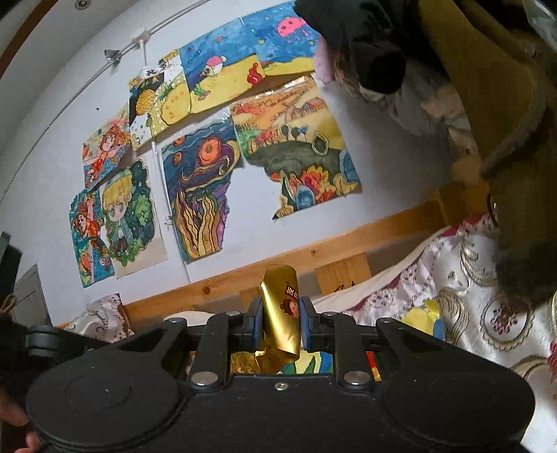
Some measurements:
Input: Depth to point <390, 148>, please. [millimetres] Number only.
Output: 585
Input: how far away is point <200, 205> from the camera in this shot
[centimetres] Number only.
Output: 69.8
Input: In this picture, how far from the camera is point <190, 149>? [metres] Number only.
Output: 0.703
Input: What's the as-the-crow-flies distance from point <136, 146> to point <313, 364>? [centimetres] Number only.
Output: 81.6
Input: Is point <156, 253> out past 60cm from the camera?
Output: Yes
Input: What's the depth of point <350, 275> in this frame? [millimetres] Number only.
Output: 555
